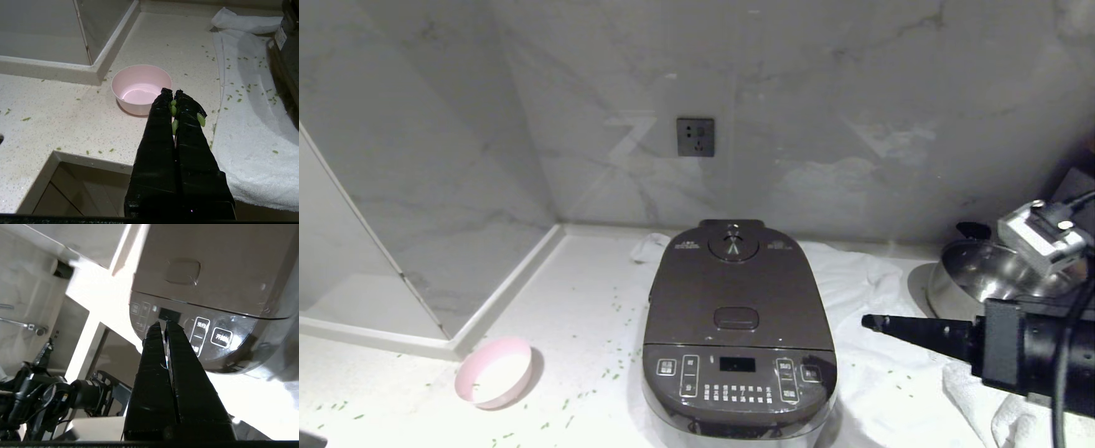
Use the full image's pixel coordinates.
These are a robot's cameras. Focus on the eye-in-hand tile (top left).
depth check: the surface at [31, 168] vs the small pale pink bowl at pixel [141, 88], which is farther small pale pink bowl at pixel [141, 88]
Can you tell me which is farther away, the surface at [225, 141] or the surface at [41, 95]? surface at [41, 95]
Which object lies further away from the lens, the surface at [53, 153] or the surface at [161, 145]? surface at [53, 153]
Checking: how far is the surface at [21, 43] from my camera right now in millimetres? 427
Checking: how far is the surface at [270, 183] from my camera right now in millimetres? 305
